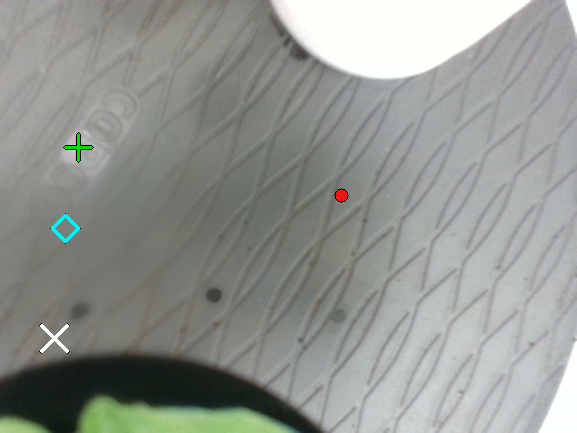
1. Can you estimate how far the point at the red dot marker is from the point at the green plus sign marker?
The point at the red dot marker lies at a distance from the point at the green plus sign marker of about 0.07 metres.
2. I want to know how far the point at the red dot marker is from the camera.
Relative to the camera, the point at the red dot marker sits at a depth of 0.14 metres.
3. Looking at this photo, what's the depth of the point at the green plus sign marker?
Judging by eye, the point at the green plus sign marker is 0.13 metres from the camera.
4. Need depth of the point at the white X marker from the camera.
The estimated depth of the point at the white X marker from the camera is 0.13 metres.
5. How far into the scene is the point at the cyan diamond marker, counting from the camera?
The estimated depth of the point at the cyan diamond marker from the camera is 0.13 metres.
